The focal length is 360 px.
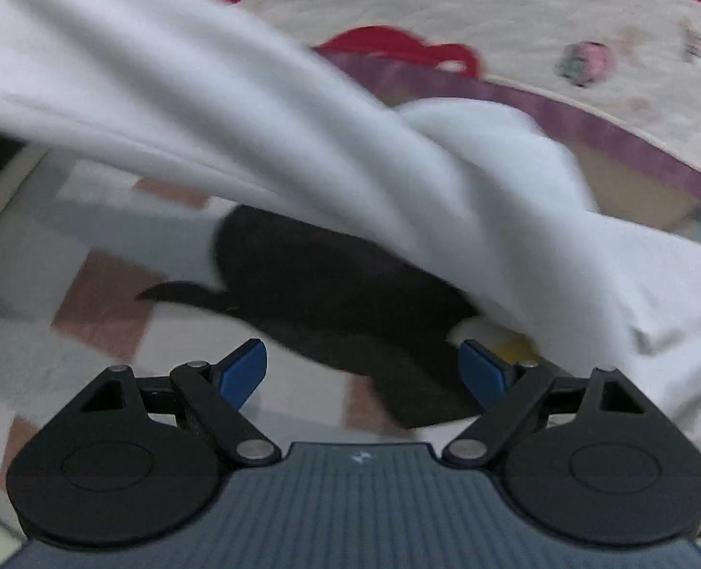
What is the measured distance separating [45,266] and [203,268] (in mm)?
115

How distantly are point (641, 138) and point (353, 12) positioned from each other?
0.416 meters

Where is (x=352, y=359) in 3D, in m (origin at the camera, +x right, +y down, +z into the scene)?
(0.001, 0.045, 0.216)

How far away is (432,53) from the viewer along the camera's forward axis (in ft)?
1.170

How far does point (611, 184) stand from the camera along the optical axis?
425 mm

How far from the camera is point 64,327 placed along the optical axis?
0.540ft

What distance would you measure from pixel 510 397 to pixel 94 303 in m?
0.216

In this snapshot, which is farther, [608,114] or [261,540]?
[608,114]

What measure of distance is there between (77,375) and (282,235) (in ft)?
0.540

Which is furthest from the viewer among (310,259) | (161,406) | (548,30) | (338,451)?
(548,30)

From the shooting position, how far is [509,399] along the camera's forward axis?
8.0 centimetres

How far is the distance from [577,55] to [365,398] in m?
0.442

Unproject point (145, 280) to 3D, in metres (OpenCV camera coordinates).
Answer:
(-0.126, -0.001, 0.200)

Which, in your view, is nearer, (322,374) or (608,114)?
(322,374)

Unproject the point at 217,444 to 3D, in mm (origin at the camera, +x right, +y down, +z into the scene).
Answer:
(-27, 33, 66)

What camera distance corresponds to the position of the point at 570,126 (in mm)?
377

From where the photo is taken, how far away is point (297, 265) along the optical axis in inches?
9.50

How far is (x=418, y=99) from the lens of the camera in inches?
15.88

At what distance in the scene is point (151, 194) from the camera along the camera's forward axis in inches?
9.28

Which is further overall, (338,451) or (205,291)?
(205,291)

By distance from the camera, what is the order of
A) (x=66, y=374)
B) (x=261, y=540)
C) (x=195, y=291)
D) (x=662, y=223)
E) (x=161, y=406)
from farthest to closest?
(x=662, y=223), (x=195, y=291), (x=66, y=374), (x=161, y=406), (x=261, y=540)

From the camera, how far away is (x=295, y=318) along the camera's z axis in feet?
0.724

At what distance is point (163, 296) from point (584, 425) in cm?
21.3
